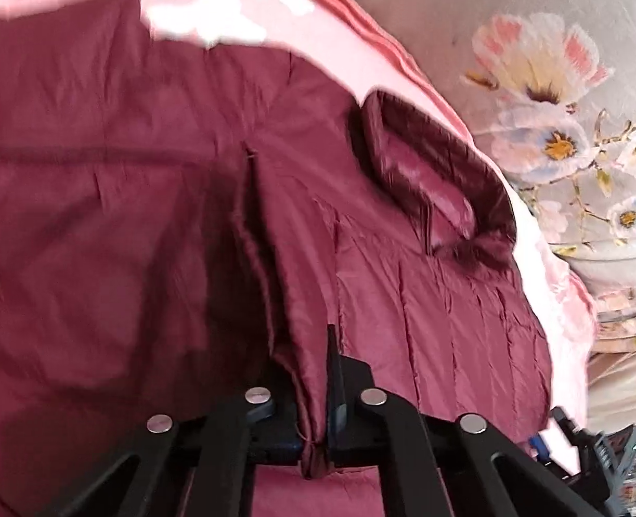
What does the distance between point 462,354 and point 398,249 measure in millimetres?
102

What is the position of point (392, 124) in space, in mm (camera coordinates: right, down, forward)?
(69, -123, 271)

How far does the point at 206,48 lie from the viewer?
0.603ft

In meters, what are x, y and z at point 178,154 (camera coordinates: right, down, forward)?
(-0.071, -0.052, 0.145)

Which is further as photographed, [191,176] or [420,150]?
[420,150]

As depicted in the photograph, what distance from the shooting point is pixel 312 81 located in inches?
8.97

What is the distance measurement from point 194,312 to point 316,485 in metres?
0.099

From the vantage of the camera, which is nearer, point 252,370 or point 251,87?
point 252,370

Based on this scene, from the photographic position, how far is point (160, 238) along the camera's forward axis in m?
0.129

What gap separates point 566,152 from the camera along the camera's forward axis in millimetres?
404

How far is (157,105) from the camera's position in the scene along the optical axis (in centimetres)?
14.0

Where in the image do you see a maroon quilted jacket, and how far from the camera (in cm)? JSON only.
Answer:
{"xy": [108, 203], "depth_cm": 11.7}

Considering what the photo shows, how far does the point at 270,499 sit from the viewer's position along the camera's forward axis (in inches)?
4.31

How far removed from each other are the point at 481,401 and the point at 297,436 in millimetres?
227

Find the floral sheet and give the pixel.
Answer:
(550,16)

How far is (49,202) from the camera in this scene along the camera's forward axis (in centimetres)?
9.8

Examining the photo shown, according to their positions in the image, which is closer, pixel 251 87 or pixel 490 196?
pixel 251 87

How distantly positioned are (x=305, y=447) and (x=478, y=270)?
0.289m

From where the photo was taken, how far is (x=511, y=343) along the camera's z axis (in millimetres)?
288
